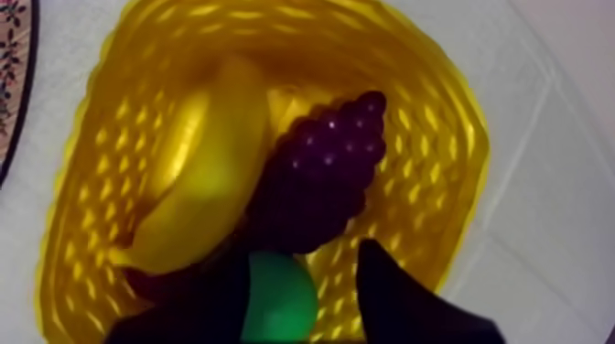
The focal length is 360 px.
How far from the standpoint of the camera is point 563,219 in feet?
1.069

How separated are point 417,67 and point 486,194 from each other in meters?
0.169

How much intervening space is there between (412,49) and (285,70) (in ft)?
0.248

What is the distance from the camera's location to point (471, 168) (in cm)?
17.6

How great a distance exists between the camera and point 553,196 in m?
0.316

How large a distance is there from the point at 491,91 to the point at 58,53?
0.342 m

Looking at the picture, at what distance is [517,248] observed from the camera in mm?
307

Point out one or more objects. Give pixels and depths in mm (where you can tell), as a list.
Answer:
- green fruit (275, 301)
- grapes (321, 174)
- yellow basket (439, 137): 193 mm

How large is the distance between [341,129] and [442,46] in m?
0.136

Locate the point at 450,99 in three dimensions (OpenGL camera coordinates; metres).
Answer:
(0.067, 0.038, -0.169)

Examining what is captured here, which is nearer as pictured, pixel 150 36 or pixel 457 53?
pixel 150 36

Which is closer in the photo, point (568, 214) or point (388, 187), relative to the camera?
point (388, 187)

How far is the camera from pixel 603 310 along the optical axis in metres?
0.393

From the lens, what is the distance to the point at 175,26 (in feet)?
0.441

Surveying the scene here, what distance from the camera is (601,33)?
1.078 ft

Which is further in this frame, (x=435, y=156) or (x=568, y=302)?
(x=568, y=302)

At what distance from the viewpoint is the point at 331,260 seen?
0.734 feet

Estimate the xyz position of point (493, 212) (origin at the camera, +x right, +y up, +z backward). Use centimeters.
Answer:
(15.8, -3.5, -29.2)
